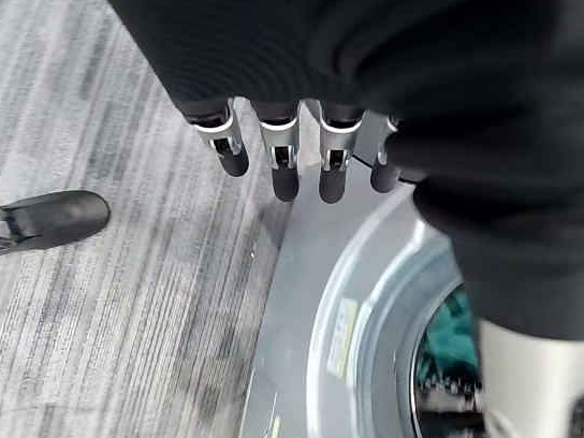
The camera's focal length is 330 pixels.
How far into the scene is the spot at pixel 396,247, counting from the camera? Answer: The distance between the lens and the spot at pixel 396,247 is 36.9 centimeters.
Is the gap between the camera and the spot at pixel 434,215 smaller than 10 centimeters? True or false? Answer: true
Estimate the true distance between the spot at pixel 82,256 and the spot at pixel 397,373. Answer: Straight-line distance, the spot at pixel 82,256 to the spot at pixel 397,373: 43.8 centimeters.
